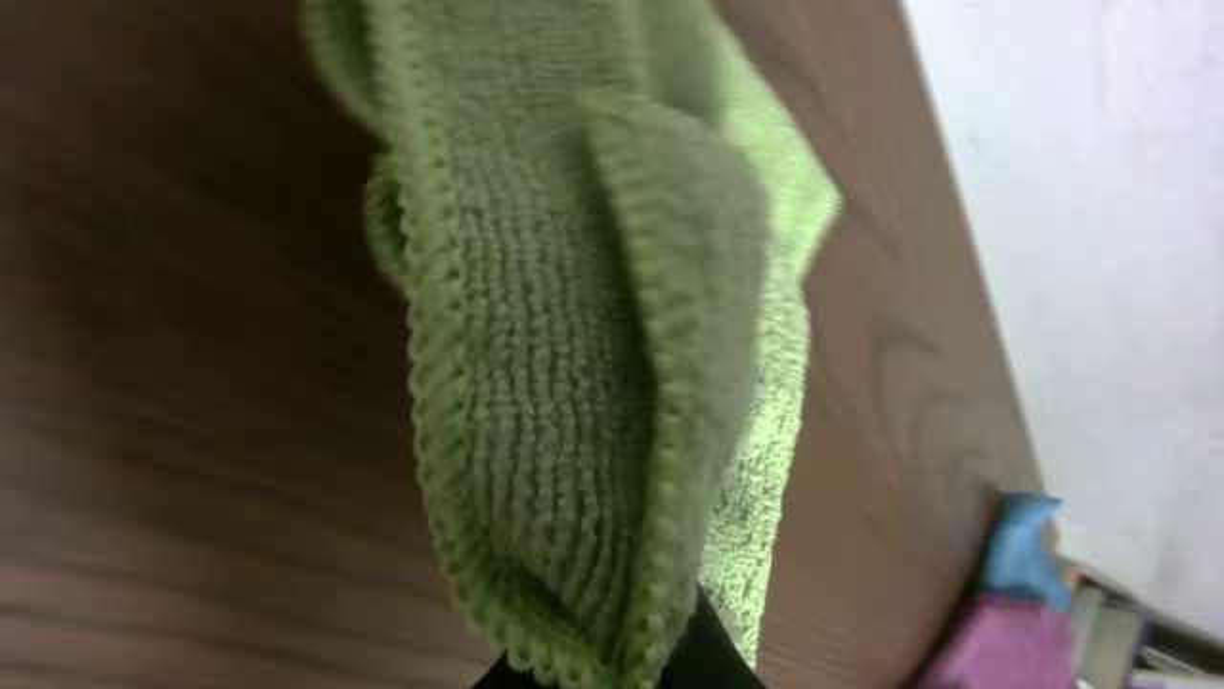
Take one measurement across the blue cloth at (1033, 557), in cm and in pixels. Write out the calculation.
Actual span ≈ 9.6 cm
Edge pixels: (1023, 599), (1050, 497)
Apparent span = √((1050 - 1023)² + (599 - 497)²) = 106 px
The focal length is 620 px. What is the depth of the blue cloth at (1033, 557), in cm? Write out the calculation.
Distance = focal length × actual span / apparent span = 620 × 9.6 / 106 = 56.2 cm
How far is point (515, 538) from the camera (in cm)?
6.8
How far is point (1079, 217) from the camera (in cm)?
36.1
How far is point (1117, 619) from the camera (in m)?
1.172
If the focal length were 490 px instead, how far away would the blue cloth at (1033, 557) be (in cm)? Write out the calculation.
Distance = focal length × actual span / apparent span = 490 × 9.6 / 106 = 44.4 cm
